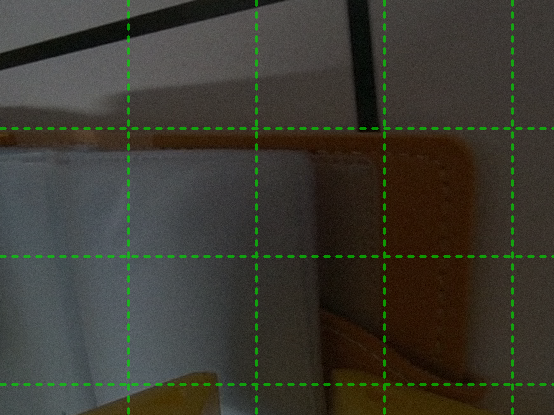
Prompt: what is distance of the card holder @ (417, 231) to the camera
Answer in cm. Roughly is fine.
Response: around 8cm

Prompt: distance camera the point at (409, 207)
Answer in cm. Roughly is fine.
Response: around 8cm

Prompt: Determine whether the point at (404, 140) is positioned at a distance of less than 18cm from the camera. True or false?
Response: true

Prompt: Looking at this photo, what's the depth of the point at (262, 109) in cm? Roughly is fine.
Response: around 9cm

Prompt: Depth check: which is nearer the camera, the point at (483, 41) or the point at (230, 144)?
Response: the point at (483, 41)

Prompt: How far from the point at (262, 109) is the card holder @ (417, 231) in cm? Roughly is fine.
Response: around 4cm

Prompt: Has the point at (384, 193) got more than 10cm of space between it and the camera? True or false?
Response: false

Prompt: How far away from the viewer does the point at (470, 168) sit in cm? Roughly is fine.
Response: around 8cm

